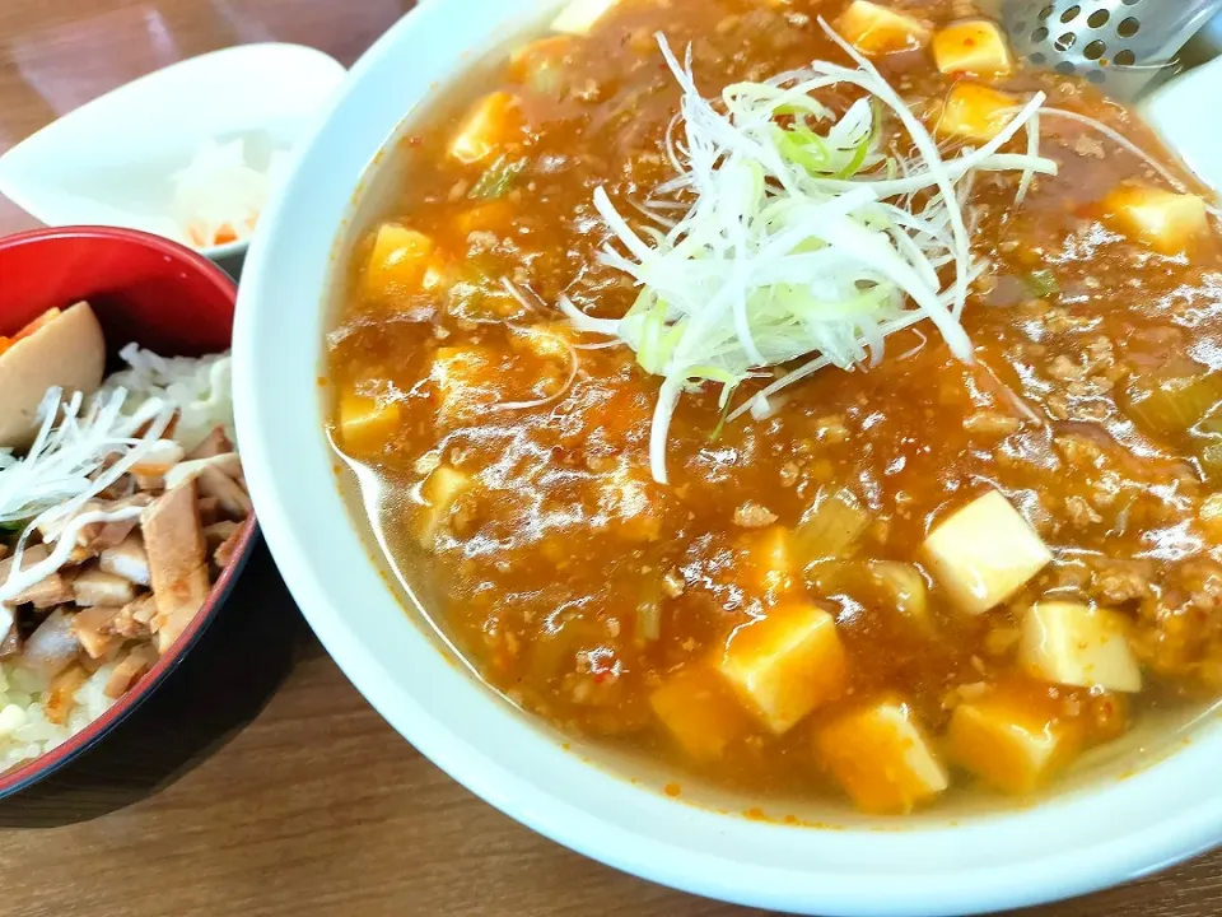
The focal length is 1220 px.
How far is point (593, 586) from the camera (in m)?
0.224
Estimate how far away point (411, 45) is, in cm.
28.1
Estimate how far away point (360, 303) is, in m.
0.259
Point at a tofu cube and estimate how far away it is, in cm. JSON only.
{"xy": [881, 757], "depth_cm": 20.7}
